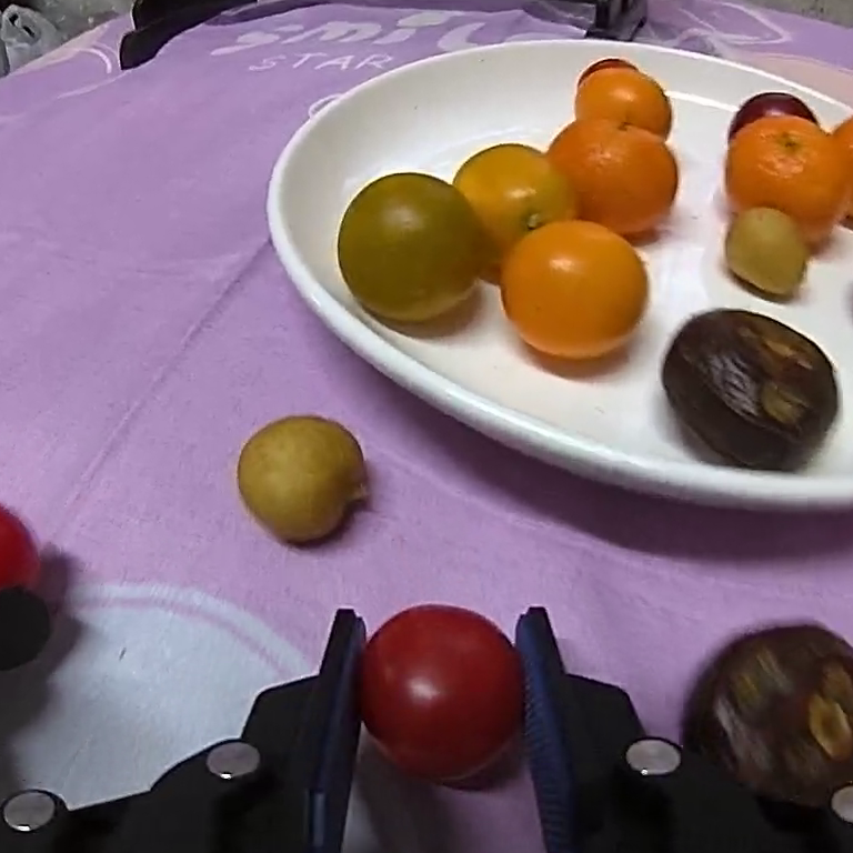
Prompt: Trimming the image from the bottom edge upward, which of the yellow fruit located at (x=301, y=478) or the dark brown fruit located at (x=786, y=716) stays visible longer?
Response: the yellow fruit

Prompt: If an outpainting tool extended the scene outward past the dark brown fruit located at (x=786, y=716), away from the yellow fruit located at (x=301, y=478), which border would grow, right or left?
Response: right

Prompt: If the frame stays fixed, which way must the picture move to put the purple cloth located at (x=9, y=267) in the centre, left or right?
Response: right

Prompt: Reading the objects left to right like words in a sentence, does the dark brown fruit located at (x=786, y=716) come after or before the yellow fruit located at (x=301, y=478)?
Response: after

